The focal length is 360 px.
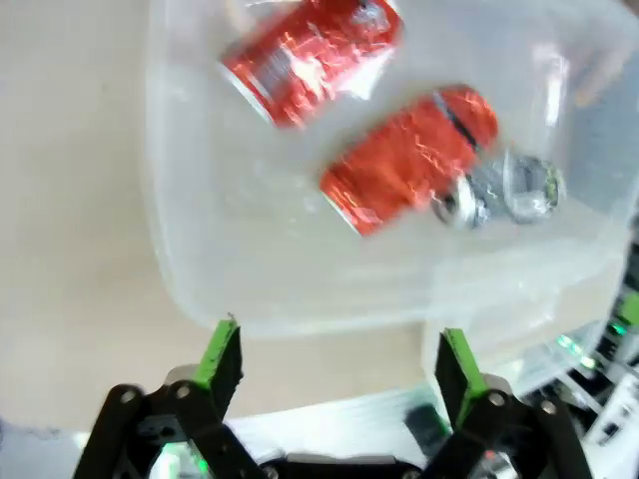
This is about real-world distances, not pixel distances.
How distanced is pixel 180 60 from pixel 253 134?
9.8 centimetres

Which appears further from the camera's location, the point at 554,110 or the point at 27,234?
the point at 554,110

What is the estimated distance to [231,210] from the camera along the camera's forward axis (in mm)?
340

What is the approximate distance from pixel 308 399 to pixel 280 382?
5.5 centimetres

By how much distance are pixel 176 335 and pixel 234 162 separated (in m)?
0.202

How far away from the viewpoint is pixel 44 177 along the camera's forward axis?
0.907 feet

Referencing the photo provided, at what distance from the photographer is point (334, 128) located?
1.100 feet

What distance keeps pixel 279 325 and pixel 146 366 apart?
17.0 cm

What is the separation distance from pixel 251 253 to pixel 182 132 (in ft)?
0.454

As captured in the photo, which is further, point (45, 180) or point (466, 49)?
point (466, 49)

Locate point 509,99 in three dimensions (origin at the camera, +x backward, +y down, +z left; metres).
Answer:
(-0.367, -0.174, -0.227)

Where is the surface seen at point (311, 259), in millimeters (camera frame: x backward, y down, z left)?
(-382, 16, 9)

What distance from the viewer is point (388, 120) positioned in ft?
1.110

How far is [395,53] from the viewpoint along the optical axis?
31.8 centimetres

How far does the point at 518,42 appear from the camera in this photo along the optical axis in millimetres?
341

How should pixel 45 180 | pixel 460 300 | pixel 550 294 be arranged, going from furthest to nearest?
pixel 550 294
pixel 460 300
pixel 45 180

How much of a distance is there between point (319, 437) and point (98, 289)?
57.8 centimetres

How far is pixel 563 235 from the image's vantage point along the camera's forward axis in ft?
1.574

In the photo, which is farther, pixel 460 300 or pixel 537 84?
pixel 460 300

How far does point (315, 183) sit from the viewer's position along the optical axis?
0.352 meters

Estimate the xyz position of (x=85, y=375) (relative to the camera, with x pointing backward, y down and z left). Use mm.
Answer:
(-363, 163, 291)

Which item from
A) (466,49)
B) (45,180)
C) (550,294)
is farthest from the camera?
(550,294)

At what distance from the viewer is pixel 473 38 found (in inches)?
12.94
